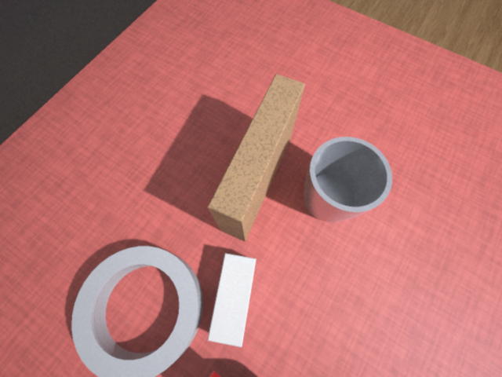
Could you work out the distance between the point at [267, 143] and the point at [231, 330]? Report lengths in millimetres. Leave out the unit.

156

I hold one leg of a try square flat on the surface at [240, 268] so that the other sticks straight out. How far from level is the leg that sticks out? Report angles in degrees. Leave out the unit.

90

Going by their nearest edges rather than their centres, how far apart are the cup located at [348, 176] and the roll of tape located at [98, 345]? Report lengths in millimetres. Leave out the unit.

130

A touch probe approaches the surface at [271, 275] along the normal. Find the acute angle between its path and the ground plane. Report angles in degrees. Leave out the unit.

90

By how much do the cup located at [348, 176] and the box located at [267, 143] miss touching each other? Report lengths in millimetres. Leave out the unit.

29

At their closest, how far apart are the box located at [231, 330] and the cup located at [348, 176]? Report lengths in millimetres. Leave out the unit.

73

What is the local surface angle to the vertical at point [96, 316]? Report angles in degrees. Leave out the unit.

0

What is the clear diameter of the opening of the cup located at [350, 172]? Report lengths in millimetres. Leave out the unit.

61

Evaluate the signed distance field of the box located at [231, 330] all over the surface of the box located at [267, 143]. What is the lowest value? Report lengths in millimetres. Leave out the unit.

17

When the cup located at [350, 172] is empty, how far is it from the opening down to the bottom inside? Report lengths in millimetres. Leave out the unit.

62

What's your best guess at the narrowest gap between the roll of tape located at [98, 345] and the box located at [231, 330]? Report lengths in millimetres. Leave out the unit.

13

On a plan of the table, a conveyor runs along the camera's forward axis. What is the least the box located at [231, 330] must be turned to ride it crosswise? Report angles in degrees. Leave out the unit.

80

